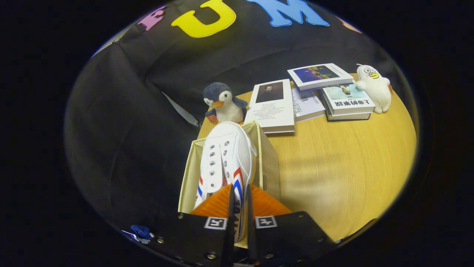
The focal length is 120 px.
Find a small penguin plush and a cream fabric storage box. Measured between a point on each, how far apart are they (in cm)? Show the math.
Small penguin plush: pixel (229, 110), depth ≈ 44.3 cm
Cream fabric storage box: pixel (265, 179), depth ≈ 19.5 cm
Offset in the image plane ≈ 21.5 cm
Depth offset = 44.3 - 19.5 = 24.8 cm
Straight-line distance = √(offset in the image plane² + depth offset²) = √(21.5² + 24.8²) = 32.8 cm
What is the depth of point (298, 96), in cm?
41.3
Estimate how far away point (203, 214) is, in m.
0.076
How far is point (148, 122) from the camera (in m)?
0.674
